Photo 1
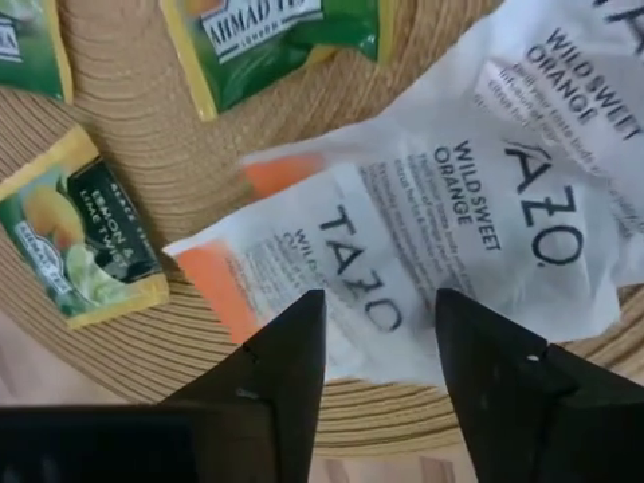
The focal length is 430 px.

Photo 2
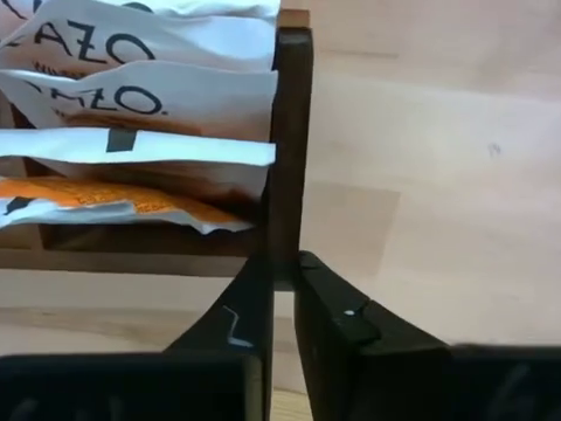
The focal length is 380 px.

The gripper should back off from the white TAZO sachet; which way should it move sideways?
right
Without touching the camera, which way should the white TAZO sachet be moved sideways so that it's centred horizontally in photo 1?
left
